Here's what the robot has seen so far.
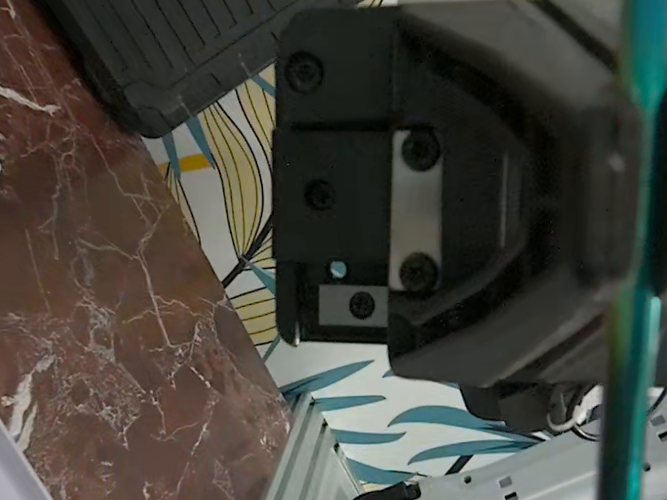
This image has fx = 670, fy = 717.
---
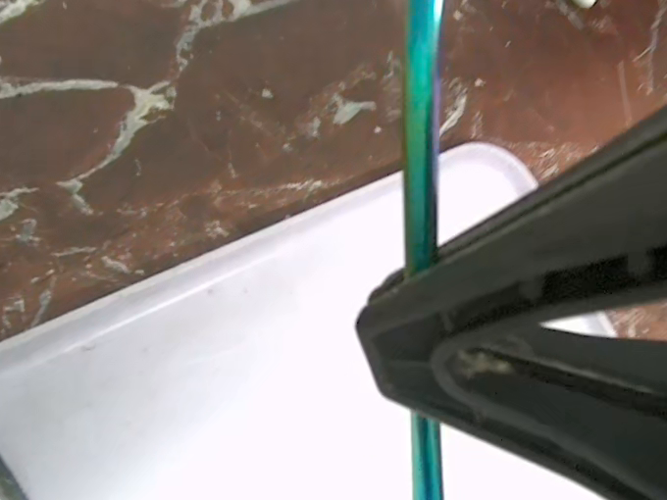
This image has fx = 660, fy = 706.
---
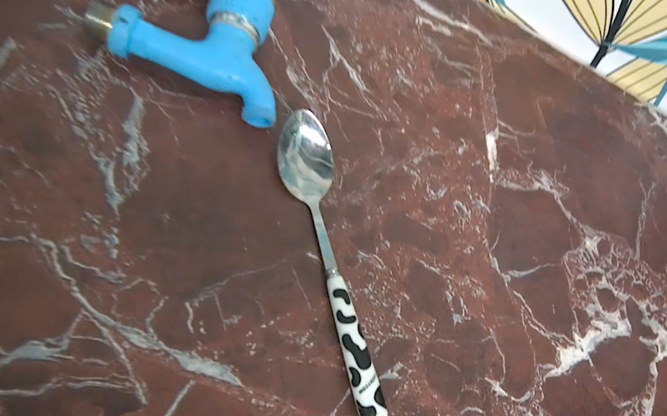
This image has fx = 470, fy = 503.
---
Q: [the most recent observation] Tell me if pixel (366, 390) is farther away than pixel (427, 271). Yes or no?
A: no
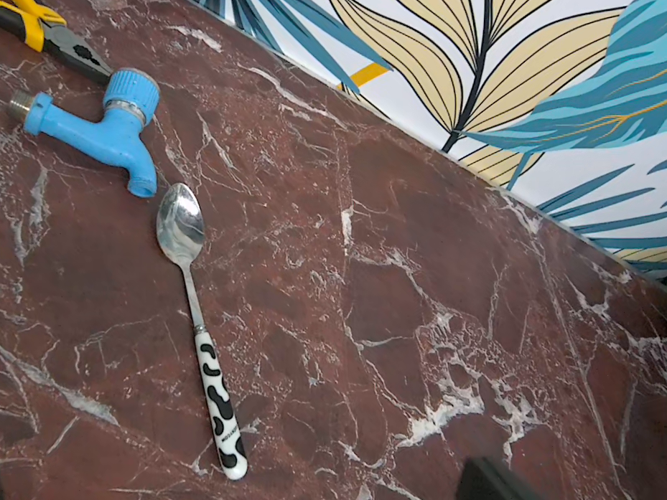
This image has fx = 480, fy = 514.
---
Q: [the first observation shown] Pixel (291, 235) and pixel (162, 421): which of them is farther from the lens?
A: pixel (162, 421)
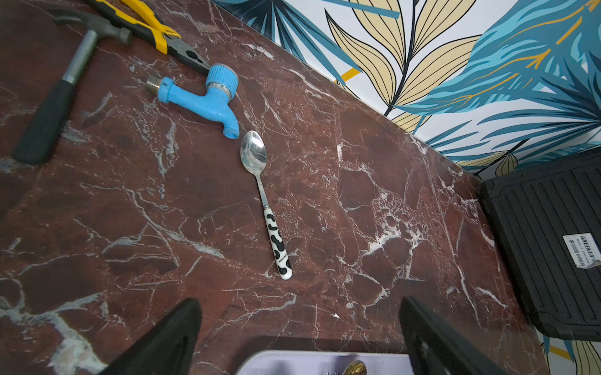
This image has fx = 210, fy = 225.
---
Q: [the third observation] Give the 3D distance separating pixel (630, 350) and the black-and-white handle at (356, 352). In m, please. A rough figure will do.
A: 0.25
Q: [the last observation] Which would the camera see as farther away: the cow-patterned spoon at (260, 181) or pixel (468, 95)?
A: pixel (468, 95)
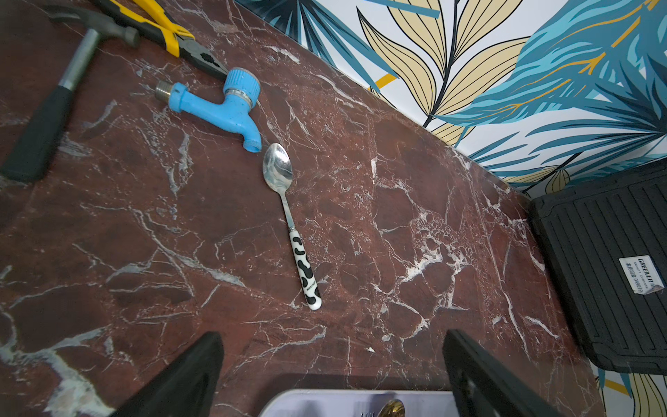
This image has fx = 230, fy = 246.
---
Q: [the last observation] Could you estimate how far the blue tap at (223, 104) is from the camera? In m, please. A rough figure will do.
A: 0.26
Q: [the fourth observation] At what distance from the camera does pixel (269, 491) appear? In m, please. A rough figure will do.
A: 0.31
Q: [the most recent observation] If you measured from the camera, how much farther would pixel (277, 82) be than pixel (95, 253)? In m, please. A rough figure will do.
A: 0.16
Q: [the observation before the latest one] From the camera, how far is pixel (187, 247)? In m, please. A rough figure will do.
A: 0.22
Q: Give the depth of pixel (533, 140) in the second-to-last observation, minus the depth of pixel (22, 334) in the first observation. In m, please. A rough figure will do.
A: 0.16
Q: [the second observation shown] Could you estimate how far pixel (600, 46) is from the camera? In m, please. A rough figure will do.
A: 0.42
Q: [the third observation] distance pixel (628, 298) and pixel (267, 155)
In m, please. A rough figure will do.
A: 0.32
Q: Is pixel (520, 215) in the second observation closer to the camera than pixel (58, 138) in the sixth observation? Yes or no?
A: yes
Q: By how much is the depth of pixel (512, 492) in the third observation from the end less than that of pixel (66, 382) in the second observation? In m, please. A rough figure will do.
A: 0.16
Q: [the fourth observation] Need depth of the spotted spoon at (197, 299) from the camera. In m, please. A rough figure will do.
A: 0.32
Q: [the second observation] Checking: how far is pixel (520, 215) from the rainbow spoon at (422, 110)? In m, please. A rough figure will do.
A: 0.02
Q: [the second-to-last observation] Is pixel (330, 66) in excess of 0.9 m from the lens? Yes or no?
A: no
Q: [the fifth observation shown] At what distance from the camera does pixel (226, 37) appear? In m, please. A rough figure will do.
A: 0.34
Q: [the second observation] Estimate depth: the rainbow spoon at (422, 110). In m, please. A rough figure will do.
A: 0.10
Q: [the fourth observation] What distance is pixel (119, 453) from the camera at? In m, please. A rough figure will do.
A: 0.26
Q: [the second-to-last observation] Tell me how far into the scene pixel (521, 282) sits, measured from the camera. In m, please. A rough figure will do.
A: 0.53
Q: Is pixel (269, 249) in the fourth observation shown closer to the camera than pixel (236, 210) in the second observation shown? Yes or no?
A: no
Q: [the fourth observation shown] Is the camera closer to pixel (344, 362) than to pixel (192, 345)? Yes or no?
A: no
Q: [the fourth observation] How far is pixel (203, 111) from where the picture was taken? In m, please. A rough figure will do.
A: 0.40
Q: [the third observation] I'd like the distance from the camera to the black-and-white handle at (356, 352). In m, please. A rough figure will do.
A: 0.27
